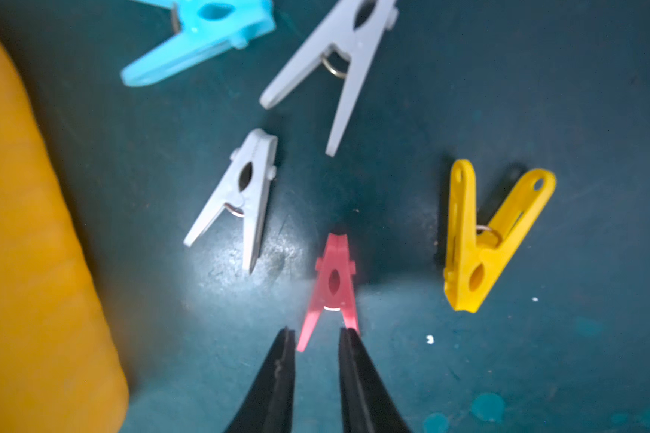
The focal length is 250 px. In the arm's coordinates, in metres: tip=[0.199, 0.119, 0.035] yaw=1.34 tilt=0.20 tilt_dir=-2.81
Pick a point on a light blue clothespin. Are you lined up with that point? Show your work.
Light blue clothespin: pixel (208, 27)
Going straight down, the gripper lands at: (321, 311)
Gap right in the image ≈ -0.042 m
Gap up in the image ≈ 0.107 m
Image right, in the arm's axes = (cos(yaw), sin(yaw)) = (cos(1.34), sin(1.34)) = (0.229, 0.973)
Image up, in the arm's axes = (-sin(yaw), cos(yaw)) = (-0.973, 0.229)
Move = gap right × image right + gap up × image up = -0.042 × (0.229, 0.973) + 0.107 × (-0.973, 0.229) = (-0.114, -0.016) m
New position = tip + move = (0.199, 0.119) + (-0.114, -0.016) = (0.085, 0.103) m
Distance to move = √((-0.114)² + (-0.016)²) = 0.115 m
Lined up (within 0.02 m)? 0.115 ≥ 0.02, so no
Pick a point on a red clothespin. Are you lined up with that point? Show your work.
Red clothespin: pixel (333, 283)
Going straight down, the gripper lands at: (321, 311)
Gap right in the image ≈ 0.005 m
Gap up in the image ≈ 0.014 m
Image right, in the arm's axes = (cos(yaw), sin(yaw)) = (cos(1.34), sin(1.34)) = (0.229, 0.973)
Image up, in the arm's axes = (-sin(yaw), cos(yaw)) = (-0.973, 0.229)
Move = gap right × image right + gap up × image up = 0.005 × (0.229, 0.973) + 0.014 × (-0.973, 0.229) = (-0.012, 0.008) m
New position = tip + move = (0.199, 0.119) + (-0.012, 0.008) = (0.187, 0.127) m
Distance to move = √((-0.012)² + 0.008²) = 0.014 m
Lined up (within 0.02 m)? 0.014 < 0.02, so yes
